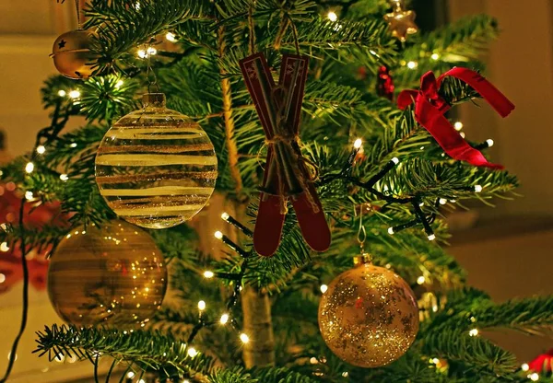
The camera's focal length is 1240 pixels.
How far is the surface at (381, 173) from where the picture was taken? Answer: 868 mm.
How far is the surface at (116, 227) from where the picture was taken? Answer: 942 mm.
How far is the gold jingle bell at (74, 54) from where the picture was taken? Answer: 890 mm.
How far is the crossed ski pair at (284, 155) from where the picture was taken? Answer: 790 mm.
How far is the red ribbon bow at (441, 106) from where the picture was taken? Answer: 864 mm.
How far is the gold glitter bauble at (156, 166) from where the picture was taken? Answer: 829 mm.
